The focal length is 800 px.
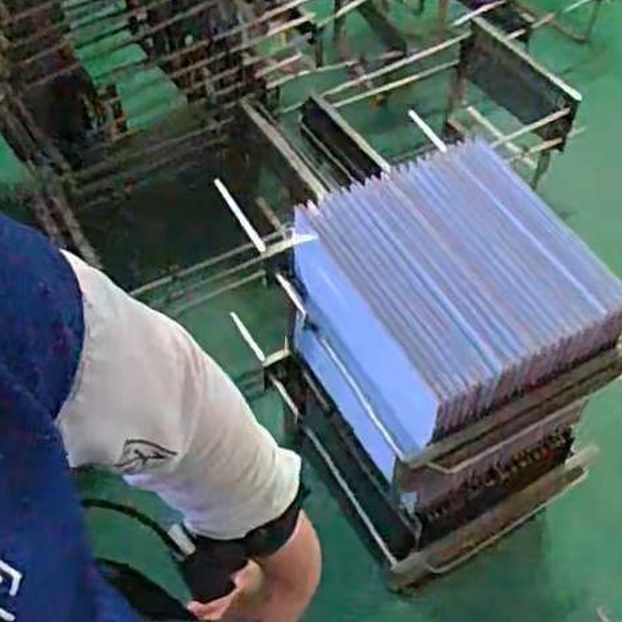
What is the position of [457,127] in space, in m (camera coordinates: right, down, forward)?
(0.465, -0.584, 2.530)

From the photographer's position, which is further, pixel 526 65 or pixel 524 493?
pixel 526 65

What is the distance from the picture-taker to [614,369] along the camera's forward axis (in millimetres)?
1174

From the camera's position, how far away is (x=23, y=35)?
1.890 metres

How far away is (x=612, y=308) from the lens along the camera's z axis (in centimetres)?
111.2

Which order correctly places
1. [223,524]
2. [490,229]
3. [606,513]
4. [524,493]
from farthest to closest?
[606,513]
[524,493]
[490,229]
[223,524]

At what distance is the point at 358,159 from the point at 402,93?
505 millimetres

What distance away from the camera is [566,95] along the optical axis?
212.6 centimetres

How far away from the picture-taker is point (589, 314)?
1.127 meters

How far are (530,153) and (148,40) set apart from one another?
1.068m

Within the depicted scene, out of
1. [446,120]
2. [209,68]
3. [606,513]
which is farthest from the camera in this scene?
[446,120]

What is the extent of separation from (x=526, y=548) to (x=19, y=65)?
1.615m

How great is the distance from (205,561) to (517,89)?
6.634 ft

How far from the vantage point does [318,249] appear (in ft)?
4.354

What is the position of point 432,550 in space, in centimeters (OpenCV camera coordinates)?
(20.1, 39.7, 134.1)

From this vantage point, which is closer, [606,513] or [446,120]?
[606,513]

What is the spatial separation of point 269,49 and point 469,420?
4.737ft

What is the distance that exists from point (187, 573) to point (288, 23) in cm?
183.7

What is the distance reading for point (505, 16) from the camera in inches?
104.92

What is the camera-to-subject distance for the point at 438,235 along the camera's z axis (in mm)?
1229

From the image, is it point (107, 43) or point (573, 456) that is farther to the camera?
point (107, 43)

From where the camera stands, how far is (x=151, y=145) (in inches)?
85.17

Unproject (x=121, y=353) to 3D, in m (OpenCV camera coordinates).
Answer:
(-0.093, 0.021, 0.401)
